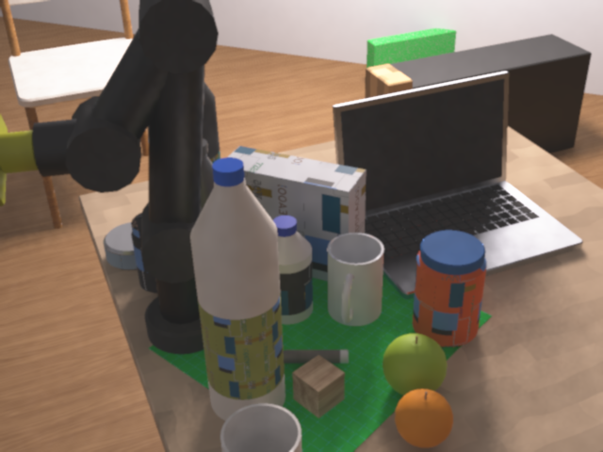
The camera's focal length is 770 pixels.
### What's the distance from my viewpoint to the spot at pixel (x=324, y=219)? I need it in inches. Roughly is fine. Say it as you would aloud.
Forty-one inches.

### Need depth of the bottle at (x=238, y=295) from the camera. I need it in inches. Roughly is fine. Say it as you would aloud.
Thirty inches.

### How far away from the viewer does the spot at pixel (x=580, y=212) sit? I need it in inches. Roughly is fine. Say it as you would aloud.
Forty-nine inches.

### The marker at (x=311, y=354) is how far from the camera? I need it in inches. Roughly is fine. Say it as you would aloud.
Thirty-seven inches.

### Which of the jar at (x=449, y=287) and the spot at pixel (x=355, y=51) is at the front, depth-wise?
The jar at (x=449, y=287).

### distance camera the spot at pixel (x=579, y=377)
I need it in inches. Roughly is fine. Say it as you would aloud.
Thirty-seven inches.

